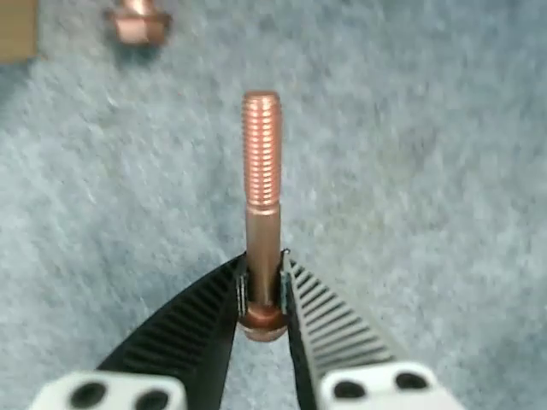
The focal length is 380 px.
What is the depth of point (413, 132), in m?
0.141
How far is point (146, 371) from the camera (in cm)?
8.0
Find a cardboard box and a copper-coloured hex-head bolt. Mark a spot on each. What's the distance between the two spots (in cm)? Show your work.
Cardboard box: at (18, 13), depth ≈ 12.6 cm
Copper-coloured hex-head bolt: at (139, 23), depth ≈ 12.3 cm
Difference across the image ≈ 4.2 cm
Depth difference = 12.6 − 12.3 = 0.3 cm
Distance = √(difference across the image² + depth difference²) = √(4.2² + 0.3²) = 4.2 cm
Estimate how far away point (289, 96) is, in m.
0.138
